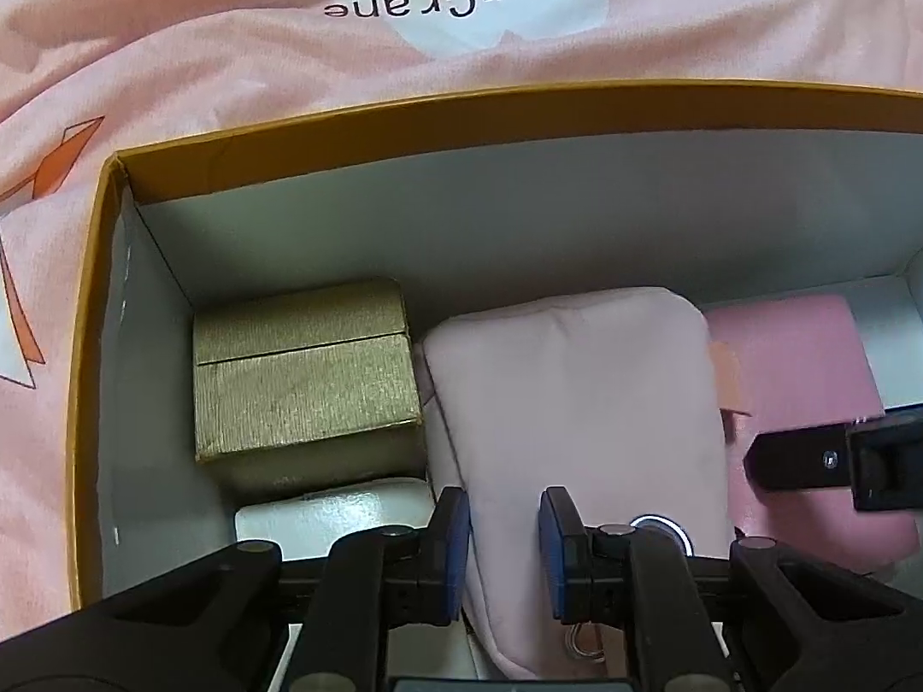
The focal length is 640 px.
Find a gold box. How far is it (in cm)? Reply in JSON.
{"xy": [307, 400], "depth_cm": 14.9}
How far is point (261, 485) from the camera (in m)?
0.158
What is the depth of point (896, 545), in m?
0.178
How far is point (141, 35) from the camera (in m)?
0.251
